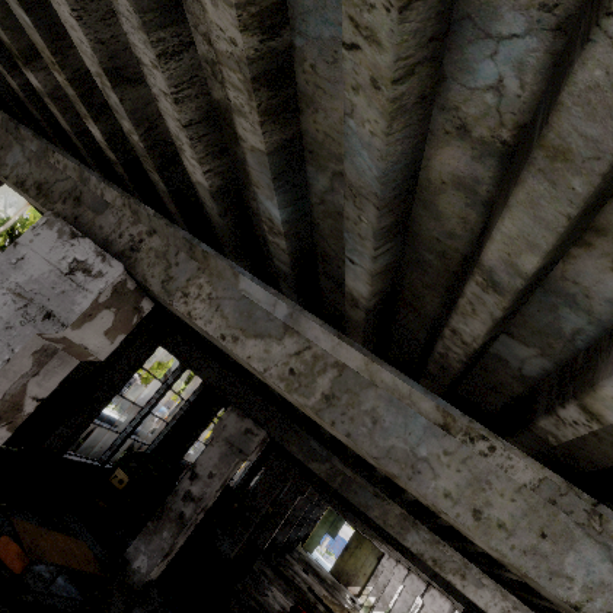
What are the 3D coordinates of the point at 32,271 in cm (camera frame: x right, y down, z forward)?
(-179, -23, 289)

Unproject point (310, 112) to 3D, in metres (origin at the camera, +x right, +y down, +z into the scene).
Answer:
(0.01, -0.74, 1.72)

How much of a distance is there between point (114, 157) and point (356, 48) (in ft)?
8.40

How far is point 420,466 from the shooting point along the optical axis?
2386 mm

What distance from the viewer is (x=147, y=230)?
298cm

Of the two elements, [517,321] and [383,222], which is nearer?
[383,222]

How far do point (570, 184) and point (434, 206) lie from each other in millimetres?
650

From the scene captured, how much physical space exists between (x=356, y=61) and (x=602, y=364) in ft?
4.39

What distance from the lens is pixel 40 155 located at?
3.34m

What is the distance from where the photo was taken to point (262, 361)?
2666 millimetres

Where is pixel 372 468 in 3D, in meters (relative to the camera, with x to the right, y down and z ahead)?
(1.08, 2.74, 8.42)

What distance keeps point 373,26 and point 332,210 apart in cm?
118

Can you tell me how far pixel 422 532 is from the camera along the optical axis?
7595 millimetres

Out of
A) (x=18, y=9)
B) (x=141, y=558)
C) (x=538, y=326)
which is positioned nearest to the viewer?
(x=538, y=326)

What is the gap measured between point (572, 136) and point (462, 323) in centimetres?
107

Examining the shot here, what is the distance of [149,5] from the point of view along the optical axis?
5.16 ft

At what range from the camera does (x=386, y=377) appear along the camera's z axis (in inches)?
95.9

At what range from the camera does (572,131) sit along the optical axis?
998mm

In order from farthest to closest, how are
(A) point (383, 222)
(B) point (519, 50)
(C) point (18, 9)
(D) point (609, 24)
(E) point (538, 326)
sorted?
(C) point (18, 9)
(E) point (538, 326)
(A) point (383, 222)
(B) point (519, 50)
(D) point (609, 24)

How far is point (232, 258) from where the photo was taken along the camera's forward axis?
10.9 feet

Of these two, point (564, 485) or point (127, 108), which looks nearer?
point (564, 485)

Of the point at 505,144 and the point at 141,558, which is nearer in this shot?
the point at 505,144

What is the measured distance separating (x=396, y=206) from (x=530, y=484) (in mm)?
1419
